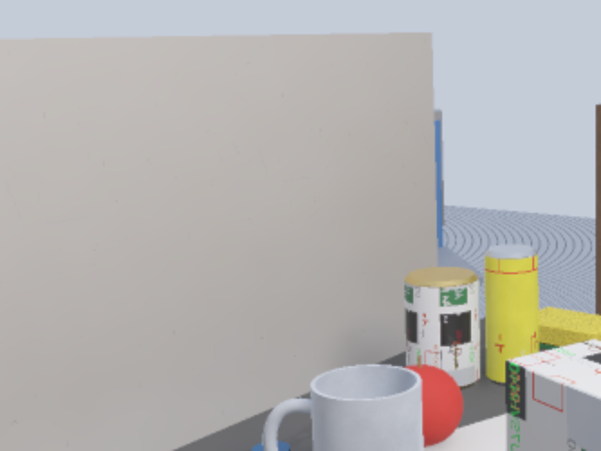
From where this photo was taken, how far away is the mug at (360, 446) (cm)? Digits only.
74.0
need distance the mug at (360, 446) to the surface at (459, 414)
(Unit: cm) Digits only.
16.1
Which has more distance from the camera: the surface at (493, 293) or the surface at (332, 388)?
surface at (493, 293)
